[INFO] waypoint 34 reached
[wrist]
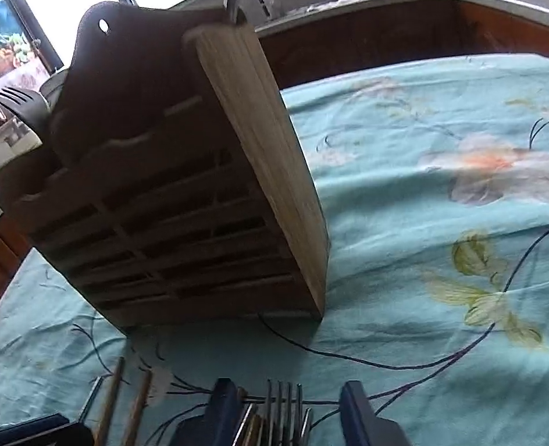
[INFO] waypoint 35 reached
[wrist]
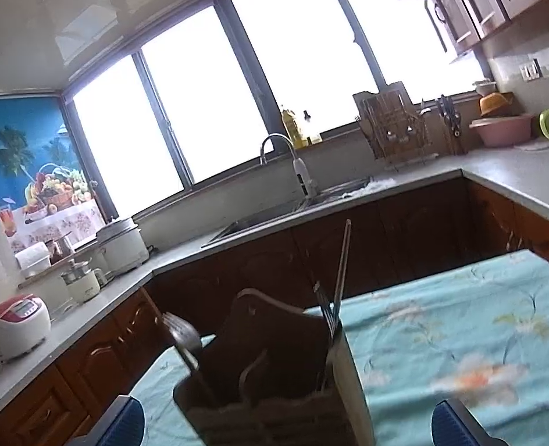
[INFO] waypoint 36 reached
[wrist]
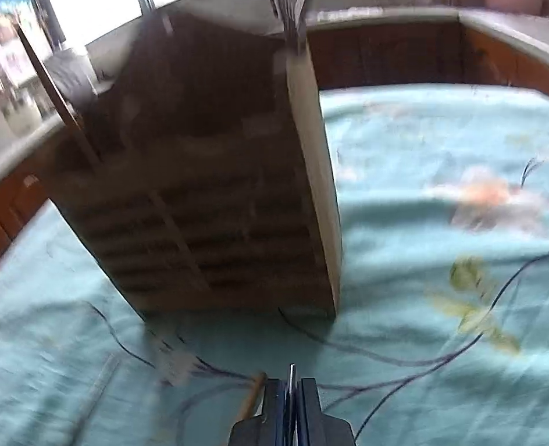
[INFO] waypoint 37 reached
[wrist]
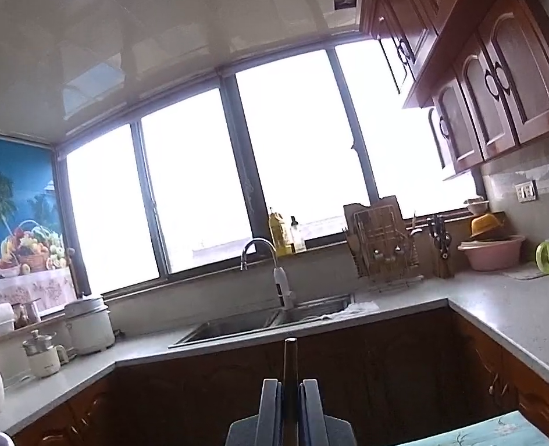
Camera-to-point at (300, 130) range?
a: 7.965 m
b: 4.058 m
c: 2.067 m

c

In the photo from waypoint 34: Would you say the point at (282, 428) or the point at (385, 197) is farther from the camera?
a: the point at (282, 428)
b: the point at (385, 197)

b

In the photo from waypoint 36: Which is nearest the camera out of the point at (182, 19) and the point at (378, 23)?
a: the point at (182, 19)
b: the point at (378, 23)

a

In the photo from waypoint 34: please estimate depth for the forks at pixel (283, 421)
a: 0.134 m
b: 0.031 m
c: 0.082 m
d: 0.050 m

a

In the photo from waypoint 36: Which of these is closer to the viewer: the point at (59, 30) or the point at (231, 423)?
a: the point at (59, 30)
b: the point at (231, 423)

b

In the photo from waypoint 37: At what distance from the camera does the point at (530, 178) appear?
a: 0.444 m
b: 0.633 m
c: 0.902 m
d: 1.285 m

d

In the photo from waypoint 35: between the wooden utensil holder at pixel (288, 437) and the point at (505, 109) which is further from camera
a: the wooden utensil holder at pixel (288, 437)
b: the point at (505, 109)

b

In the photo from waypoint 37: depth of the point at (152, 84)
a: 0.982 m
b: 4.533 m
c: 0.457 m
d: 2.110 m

d

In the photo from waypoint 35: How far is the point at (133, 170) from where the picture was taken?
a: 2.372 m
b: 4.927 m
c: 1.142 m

a

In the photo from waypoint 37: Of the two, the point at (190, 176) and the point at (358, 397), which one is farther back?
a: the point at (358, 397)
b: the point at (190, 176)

b

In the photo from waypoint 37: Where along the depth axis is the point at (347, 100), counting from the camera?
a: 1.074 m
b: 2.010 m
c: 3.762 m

b

